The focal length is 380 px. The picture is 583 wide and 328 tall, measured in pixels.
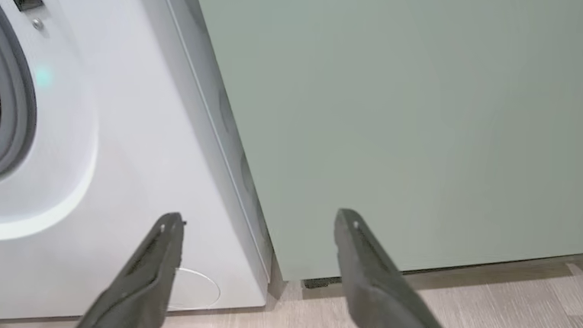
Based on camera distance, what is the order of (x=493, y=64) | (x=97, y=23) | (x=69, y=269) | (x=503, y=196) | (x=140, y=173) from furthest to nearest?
(x=69, y=269) → (x=503, y=196) → (x=140, y=173) → (x=493, y=64) → (x=97, y=23)

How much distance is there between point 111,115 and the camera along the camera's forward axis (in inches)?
12.93

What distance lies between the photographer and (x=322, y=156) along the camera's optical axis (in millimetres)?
373

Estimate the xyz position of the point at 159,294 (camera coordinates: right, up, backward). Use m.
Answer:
(-0.029, -0.029, -0.079)

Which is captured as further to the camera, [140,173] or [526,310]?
[526,310]

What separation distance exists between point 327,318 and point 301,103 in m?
0.365

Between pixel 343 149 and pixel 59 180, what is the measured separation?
32.1 cm

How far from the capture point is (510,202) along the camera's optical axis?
426 mm

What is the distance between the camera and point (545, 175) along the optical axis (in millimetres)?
402

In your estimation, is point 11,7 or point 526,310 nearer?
point 11,7

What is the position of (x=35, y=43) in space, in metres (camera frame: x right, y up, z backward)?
(-0.222, 0.105, -0.301)

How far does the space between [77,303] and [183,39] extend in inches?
19.23

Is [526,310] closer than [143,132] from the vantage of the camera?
No

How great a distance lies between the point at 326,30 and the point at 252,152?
13.5 cm

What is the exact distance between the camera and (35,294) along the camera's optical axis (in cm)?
54.8

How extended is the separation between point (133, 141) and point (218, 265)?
0.213 m

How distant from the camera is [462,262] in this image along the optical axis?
0.497 m

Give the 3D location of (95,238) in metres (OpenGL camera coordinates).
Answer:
(-0.248, -0.095, -0.450)

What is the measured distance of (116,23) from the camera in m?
0.272

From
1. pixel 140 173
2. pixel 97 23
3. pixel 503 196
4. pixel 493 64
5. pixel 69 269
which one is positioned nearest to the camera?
pixel 97 23

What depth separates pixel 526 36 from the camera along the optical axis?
0.999 feet

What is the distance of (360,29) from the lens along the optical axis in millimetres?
293

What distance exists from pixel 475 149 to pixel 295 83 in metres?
0.189
